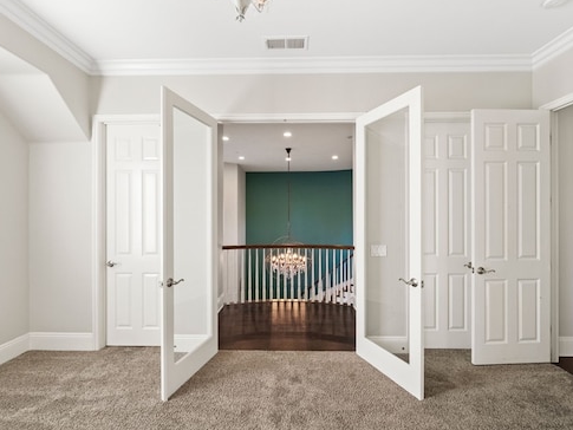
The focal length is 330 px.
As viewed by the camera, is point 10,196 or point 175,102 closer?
point 175,102

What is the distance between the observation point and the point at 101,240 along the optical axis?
340 cm

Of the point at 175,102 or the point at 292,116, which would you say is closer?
the point at 175,102

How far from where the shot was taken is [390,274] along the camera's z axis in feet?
9.97

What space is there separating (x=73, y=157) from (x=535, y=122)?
4568 mm

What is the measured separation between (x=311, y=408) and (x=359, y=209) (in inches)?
70.5

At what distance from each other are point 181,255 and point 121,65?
6.94 ft

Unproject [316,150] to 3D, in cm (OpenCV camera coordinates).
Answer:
(62, -135, 691)

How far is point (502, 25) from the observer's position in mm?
2744

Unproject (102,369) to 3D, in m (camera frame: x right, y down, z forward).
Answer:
(-1.67, 1.39, 2.94)

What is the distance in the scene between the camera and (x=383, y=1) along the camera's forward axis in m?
2.41

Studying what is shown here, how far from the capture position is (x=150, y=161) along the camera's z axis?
11.4ft

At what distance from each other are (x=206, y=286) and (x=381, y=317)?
171 cm

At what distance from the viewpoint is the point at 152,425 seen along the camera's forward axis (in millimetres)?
2139

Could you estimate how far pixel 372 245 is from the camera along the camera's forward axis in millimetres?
3199

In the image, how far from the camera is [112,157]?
348cm

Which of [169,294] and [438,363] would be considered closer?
[169,294]

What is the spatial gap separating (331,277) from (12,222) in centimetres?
463

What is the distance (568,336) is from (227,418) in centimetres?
340

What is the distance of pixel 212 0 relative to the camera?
94.2 inches

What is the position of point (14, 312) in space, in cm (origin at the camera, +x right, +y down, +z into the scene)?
(-268, 96, 321)
